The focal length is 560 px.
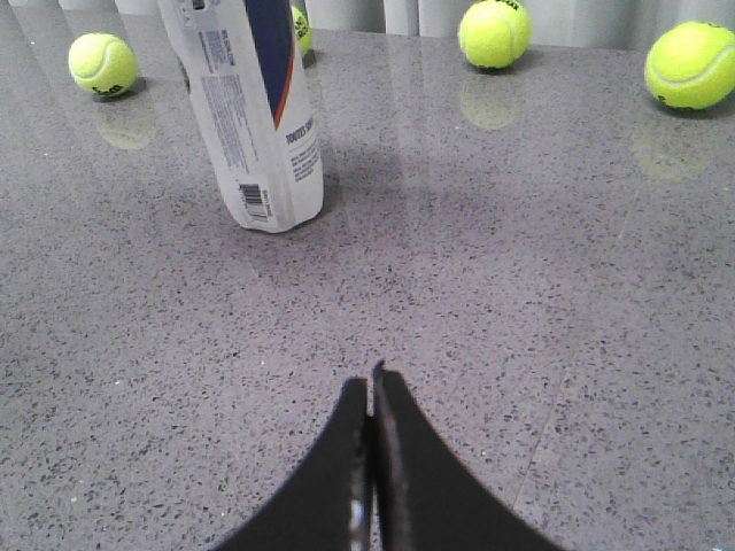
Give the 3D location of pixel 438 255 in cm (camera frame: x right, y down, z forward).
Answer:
(4.8, -0.4, 36.2)

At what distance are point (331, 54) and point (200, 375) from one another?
458mm

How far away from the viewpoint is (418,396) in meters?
0.281

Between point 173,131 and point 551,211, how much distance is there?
361 mm

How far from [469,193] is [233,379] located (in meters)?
0.213

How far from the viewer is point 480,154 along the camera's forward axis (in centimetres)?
45.0

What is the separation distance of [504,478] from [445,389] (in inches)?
2.04

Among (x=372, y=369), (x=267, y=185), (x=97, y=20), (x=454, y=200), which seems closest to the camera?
(x=372, y=369)

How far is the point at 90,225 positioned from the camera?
43.6cm

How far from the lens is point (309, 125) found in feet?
1.202

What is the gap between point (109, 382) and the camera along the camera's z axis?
0.313 metres

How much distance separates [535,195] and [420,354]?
16.3 cm

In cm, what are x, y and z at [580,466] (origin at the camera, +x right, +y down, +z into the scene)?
(9.3, 8.8, 24.5)

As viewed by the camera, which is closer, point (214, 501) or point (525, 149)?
point (214, 501)

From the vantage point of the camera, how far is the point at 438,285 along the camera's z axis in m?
0.341

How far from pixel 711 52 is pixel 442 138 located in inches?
8.09

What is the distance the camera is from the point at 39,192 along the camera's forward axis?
48.3cm

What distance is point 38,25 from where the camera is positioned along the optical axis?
874mm

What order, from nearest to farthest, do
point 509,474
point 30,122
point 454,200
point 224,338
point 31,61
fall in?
point 509,474 → point 224,338 → point 454,200 → point 30,122 → point 31,61

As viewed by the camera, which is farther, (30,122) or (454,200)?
(30,122)

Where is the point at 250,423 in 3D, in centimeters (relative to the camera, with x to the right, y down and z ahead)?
(-5.6, 8.0, 28.2)

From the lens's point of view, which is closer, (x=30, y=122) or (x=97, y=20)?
(x=30, y=122)

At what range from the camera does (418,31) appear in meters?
0.675
